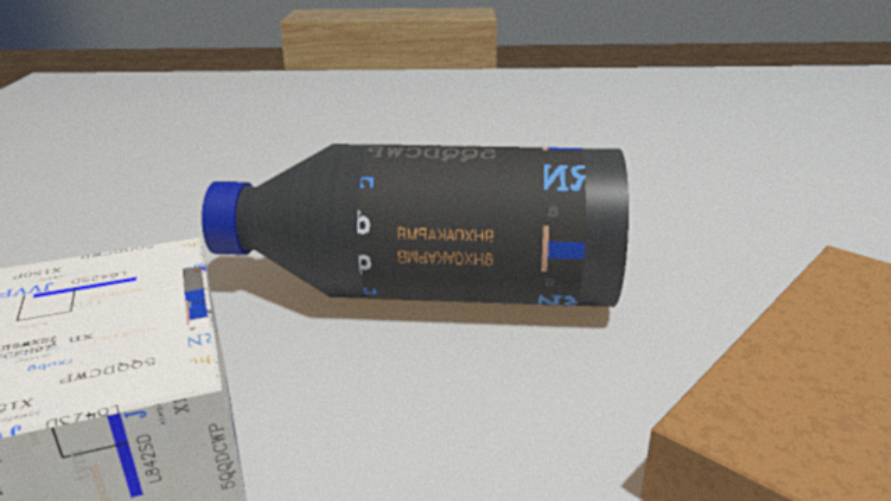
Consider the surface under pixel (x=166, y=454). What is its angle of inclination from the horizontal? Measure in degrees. 90°
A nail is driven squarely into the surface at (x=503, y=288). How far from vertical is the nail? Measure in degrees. 66°
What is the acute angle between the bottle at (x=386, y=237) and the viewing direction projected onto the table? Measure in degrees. 85°
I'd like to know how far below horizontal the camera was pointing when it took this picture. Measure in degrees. 28°
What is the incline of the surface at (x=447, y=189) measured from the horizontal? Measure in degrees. 41°
